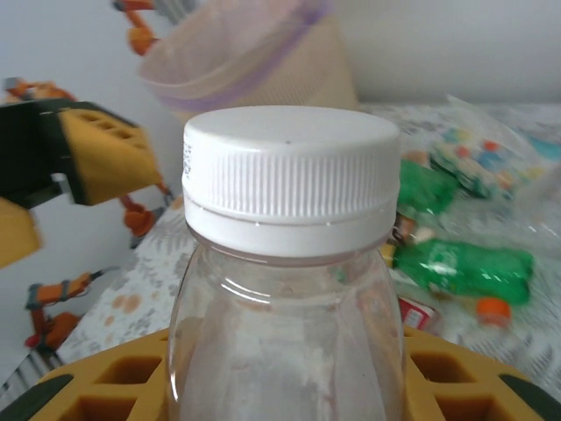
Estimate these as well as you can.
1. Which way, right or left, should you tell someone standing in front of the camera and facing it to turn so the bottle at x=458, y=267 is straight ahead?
Left.
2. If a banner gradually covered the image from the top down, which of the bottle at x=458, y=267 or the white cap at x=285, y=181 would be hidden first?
The white cap.
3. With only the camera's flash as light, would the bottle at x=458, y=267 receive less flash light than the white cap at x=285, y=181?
Yes.
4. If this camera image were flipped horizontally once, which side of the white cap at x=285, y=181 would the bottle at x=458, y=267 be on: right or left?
Left.
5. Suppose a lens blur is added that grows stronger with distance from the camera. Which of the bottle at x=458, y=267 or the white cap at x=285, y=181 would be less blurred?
The white cap.
